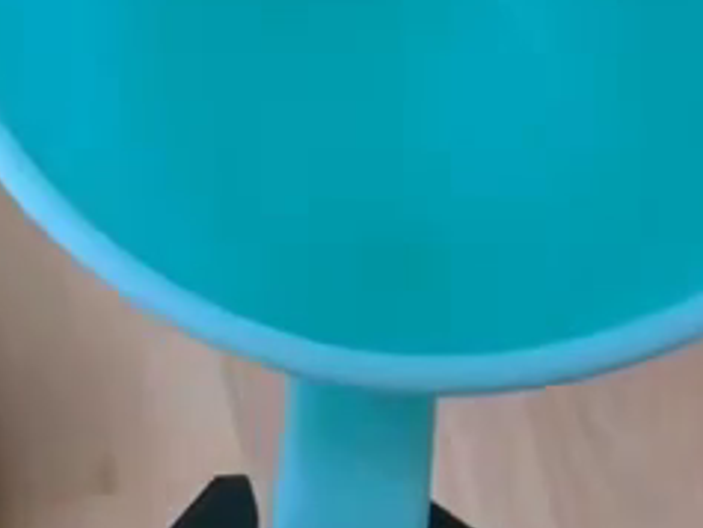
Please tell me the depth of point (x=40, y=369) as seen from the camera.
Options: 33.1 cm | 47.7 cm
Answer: 33.1 cm
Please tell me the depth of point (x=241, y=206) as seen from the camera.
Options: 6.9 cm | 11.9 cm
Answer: 11.9 cm
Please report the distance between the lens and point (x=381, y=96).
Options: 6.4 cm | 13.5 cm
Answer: 13.5 cm
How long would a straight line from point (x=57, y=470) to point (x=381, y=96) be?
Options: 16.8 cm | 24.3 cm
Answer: 24.3 cm
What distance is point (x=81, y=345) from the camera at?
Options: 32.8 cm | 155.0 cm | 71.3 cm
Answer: 32.8 cm
